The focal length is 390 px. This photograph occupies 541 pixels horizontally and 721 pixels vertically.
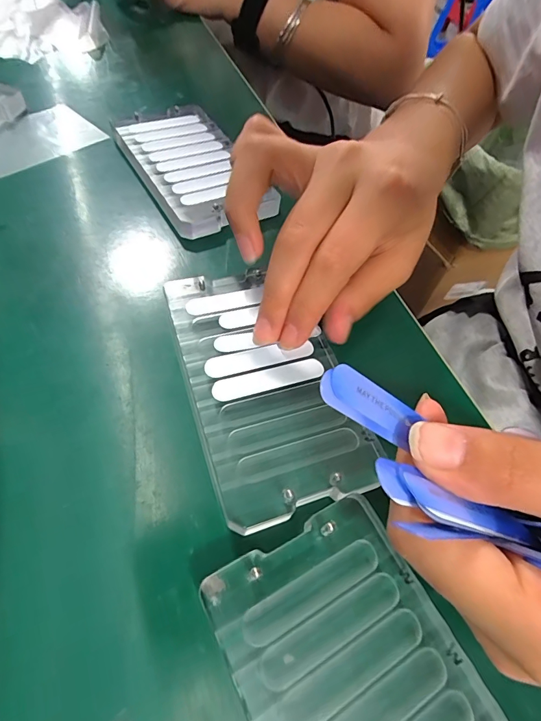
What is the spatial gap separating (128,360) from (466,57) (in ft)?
1.094

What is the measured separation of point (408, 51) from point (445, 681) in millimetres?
513

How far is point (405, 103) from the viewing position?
258 mm

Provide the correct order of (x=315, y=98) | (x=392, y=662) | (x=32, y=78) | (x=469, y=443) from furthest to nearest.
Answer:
1. (x=315, y=98)
2. (x=32, y=78)
3. (x=392, y=662)
4. (x=469, y=443)

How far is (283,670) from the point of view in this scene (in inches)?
4.74

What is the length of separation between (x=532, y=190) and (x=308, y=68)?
340 millimetres

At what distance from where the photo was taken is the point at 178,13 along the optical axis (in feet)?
1.319

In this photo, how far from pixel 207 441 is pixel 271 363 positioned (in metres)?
0.047

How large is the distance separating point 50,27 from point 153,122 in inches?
8.05

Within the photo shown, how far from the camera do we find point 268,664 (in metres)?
0.121

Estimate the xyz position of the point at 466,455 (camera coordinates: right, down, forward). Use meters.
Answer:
(0.051, 0.025, 0.103)

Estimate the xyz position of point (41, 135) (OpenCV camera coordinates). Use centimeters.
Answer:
(-15.7, -15.5, 27.1)

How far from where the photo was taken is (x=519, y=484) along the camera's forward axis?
96 millimetres

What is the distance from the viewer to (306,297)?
16.9cm

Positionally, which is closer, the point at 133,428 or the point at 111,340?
the point at 133,428

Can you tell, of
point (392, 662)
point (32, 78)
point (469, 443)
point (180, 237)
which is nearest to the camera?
point (469, 443)

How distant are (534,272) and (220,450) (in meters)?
0.206

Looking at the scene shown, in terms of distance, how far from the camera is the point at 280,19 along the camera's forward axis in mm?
428

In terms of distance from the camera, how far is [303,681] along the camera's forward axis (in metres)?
0.120

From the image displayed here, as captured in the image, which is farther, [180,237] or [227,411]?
[180,237]

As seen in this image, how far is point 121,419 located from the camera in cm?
17.0

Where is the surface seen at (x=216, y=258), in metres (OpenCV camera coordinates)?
(-0.031, -0.059, 0.228)

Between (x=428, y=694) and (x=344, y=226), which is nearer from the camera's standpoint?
(x=428, y=694)
